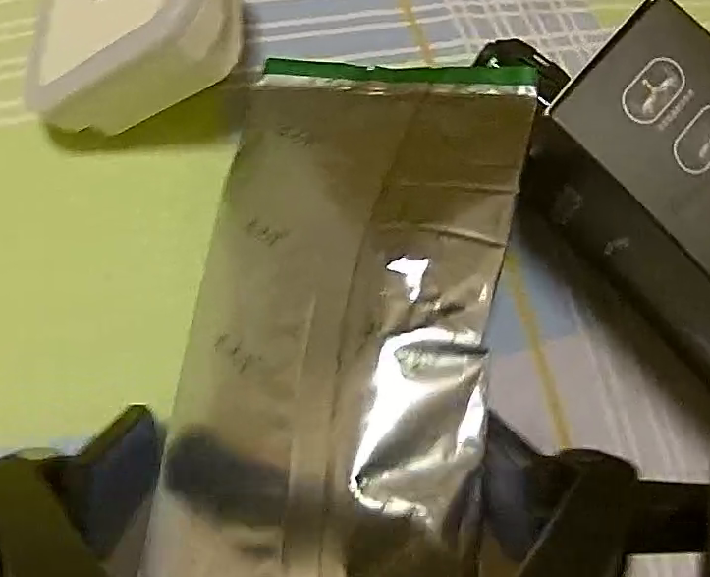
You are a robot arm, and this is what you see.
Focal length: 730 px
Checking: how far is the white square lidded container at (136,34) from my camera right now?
about 16.5 centimeters
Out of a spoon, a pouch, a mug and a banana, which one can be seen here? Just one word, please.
Pouch
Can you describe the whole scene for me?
A shiny silvery packet lies in the middle, between the dark jaws of a gripper. A pale rounded container sits at the upper left and a dark box with outlined icons is on the right. Everything rests on a checked surface in green, blue and white.
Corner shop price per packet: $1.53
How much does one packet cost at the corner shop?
One packet costs $1.53 at the corner shop.
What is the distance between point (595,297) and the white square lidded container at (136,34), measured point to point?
about 14.9 centimeters
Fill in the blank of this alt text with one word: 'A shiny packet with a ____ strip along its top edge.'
Green
